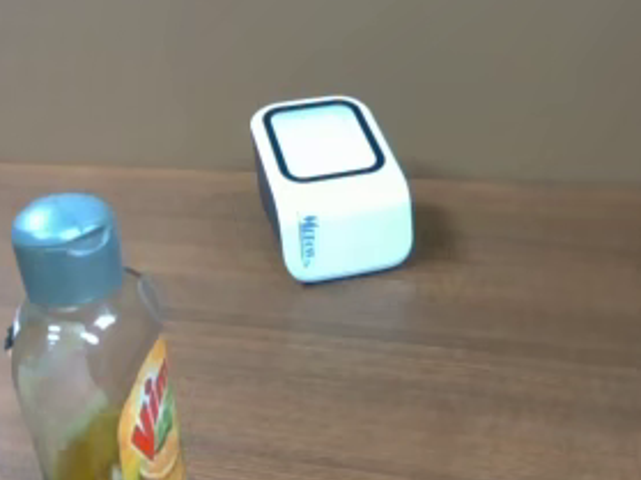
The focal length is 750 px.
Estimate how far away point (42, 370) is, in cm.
22.7
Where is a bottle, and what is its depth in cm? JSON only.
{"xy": [90, 350], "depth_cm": 22.6}
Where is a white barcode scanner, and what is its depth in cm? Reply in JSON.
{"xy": [334, 187], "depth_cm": 48.3}
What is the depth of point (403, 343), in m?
0.43
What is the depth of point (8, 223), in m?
0.60
